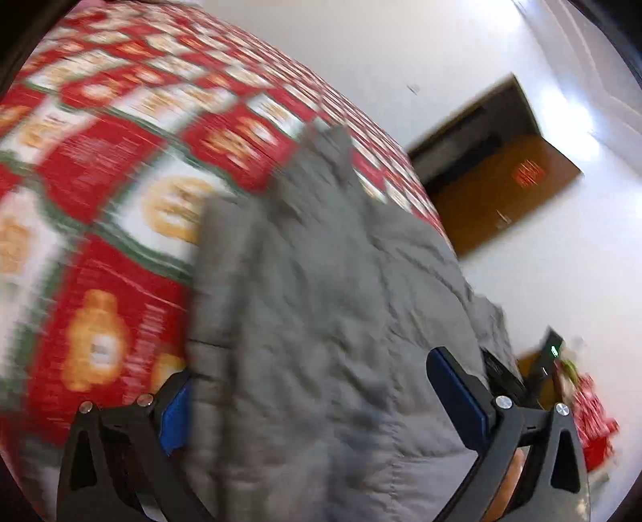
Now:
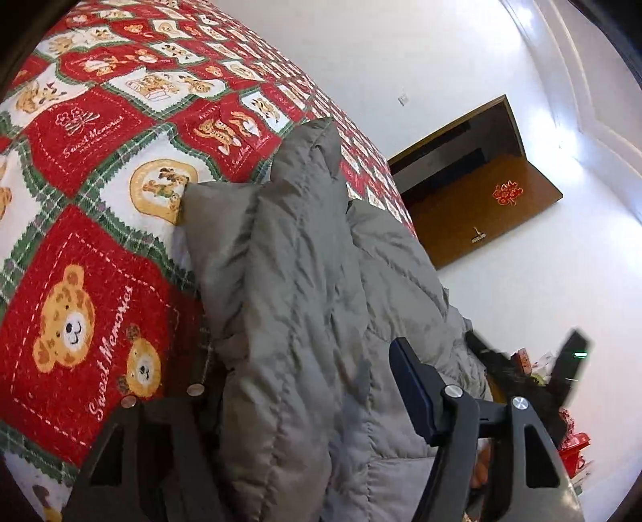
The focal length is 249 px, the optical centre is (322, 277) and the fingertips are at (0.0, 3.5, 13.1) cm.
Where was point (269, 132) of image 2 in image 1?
[281, 135]
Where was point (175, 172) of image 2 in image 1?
[188, 189]
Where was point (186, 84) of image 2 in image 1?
[191, 98]
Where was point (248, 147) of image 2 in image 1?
[260, 153]
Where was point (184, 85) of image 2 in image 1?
[189, 99]
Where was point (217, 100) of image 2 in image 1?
[224, 110]
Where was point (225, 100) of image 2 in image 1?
[232, 109]
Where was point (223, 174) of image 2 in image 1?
[236, 184]
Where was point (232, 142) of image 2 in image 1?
[244, 151]
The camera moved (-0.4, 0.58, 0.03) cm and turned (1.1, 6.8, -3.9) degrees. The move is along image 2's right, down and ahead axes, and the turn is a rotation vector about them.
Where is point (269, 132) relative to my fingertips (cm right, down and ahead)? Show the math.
Same point in image 1: (281, 135)
Lens distortion: too large to triangulate
Estimated depth ≈ 23.7 cm
Right of the camera ≈ -5.9 cm
Down from the camera ≈ -16.0 cm
Offset = (right, down, depth) - fingertips = (-5.9, -16.0, 23.7) - (0.0, 3.5, 13.1) = (-5.9, -19.5, 10.6) cm
Would the fingertips close on that exact spot? no
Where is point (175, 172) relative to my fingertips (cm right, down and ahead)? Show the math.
Same point in image 1: (188, 189)
Lens distortion: too large to triangulate
Estimated depth ≈ 11.3 cm
Right of the camera ≈ -8.3 cm
Down from the camera ≈ -5.9 cm
Offset = (right, down, depth) - fingertips = (-8.3, -5.9, 11.3) - (0.0, 3.5, 13.1) = (-8.3, -9.4, -1.8) cm
Would the fingertips close on that exact spot? no
